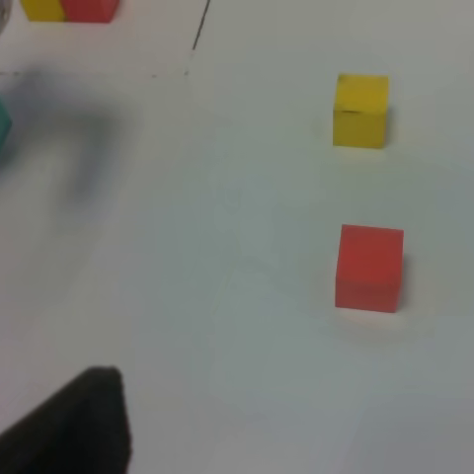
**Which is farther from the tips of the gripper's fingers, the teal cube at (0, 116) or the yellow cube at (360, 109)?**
The teal cube

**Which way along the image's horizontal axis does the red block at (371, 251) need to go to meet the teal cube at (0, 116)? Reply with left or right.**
Left

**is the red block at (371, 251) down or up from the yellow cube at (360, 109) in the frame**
Down

